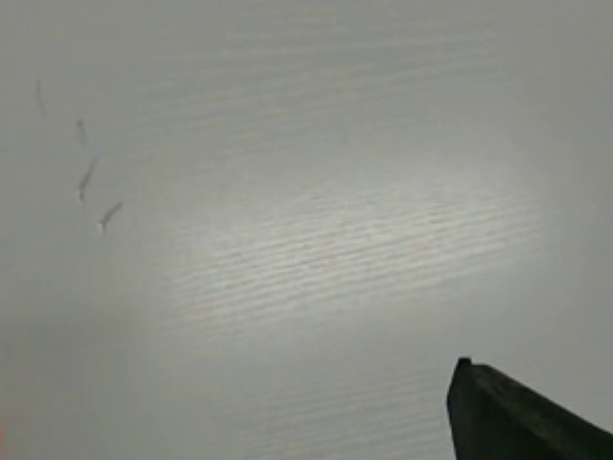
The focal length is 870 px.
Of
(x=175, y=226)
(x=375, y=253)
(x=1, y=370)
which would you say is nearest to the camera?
(x=1, y=370)

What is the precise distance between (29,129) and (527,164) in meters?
0.225

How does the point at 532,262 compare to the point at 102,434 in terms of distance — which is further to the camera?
the point at 532,262

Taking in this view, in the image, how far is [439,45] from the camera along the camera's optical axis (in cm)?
40.4

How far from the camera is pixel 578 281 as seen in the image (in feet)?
1.371

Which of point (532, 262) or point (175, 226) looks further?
point (532, 262)

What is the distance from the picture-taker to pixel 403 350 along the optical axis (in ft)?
1.283

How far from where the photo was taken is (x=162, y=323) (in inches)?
14.23

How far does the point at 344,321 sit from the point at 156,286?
3.33 inches

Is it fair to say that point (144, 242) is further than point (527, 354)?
No

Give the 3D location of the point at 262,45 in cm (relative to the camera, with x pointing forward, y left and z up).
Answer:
(38.0, 2.0, 8.0)

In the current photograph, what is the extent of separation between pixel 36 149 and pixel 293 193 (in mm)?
110

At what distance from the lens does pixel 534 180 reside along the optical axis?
0.414 meters

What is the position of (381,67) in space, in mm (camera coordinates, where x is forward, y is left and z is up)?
(395, -33, 72)

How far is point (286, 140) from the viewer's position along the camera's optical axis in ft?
1.250

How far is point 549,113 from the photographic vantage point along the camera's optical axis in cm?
41.8

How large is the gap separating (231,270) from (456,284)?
0.105 meters

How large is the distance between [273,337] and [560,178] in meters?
0.157

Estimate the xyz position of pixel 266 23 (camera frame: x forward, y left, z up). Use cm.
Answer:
(38.1, 1.8, 9.0)

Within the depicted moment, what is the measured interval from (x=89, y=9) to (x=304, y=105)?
3.92 inches

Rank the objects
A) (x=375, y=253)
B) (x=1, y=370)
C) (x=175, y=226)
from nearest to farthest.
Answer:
(x=1, y=370)
(x=175, y=226)
(x=375, y=253)

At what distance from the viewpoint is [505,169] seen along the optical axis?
410mm

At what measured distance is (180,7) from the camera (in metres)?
0.371
